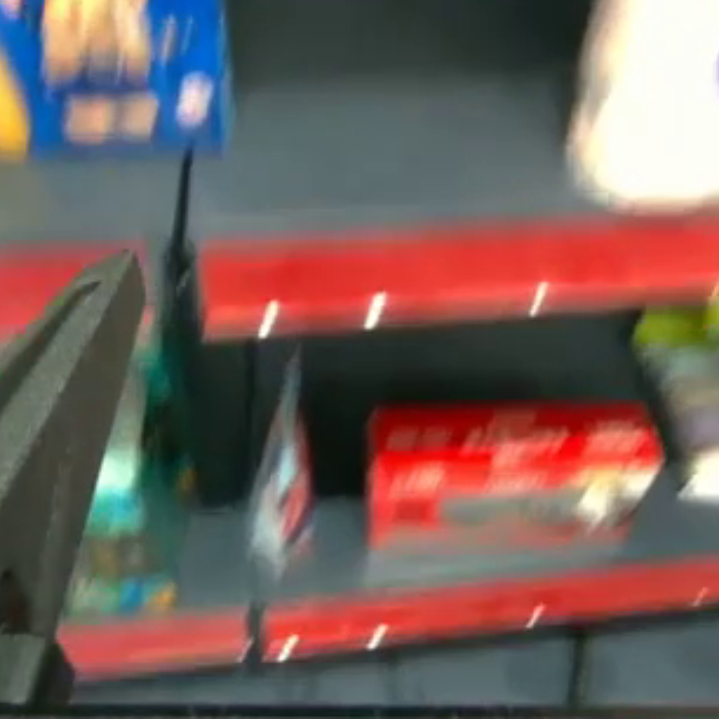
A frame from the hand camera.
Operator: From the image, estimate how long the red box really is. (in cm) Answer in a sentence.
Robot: The longest measurement of the red box is around 23.7cm.
